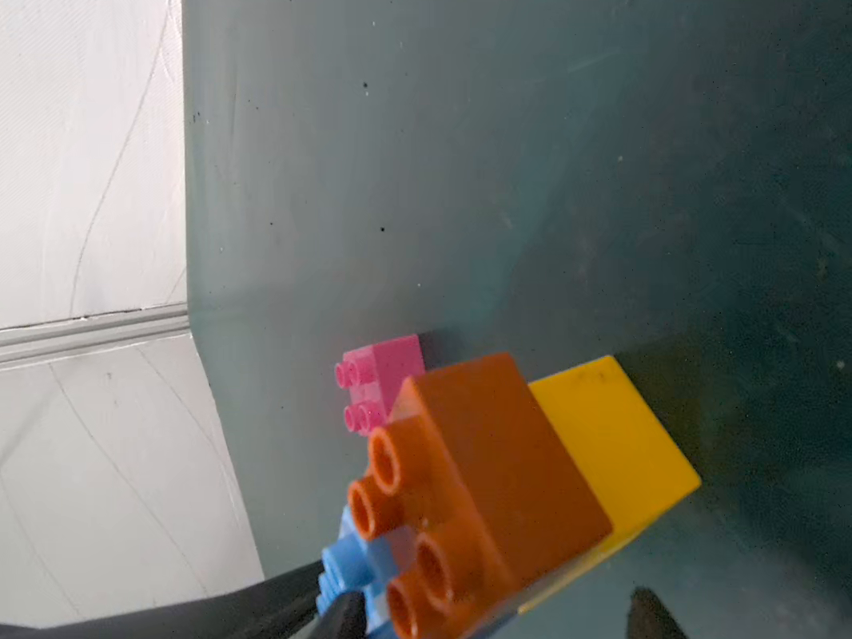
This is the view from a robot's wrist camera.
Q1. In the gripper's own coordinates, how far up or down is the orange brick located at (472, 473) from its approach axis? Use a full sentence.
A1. In the gripper frame, the vertical correction needed to align with the orange brick located at (472, 473) is 1.3 inches up.

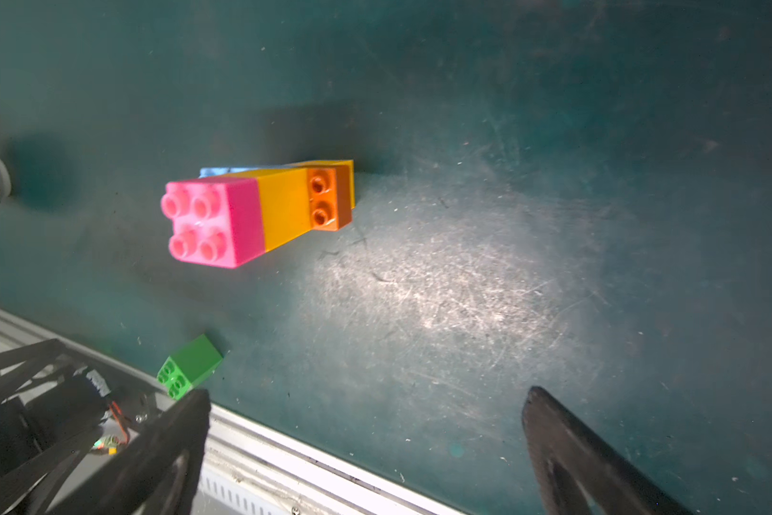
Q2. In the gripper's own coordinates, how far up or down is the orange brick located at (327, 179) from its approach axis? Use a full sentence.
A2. In the gripper frame, the vertical correction needed to align with the orange brick located at (327, 179) is 1.3 inches up.

